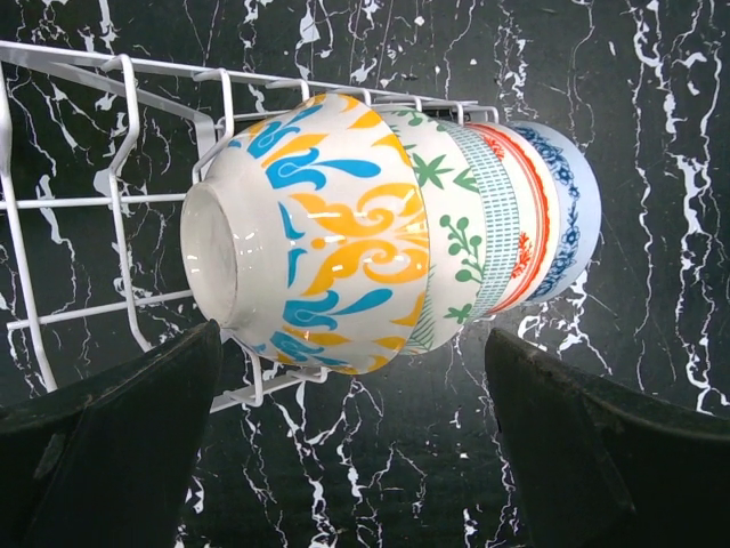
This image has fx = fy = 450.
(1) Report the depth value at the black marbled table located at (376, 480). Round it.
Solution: 0.39 meters
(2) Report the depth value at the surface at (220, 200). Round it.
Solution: 0.15 meters
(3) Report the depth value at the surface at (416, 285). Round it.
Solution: 0.15 meters
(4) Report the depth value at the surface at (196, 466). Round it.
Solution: 0.38 meters
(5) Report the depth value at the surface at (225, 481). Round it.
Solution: 0.38 meters
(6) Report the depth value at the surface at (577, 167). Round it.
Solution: 0.24 meters
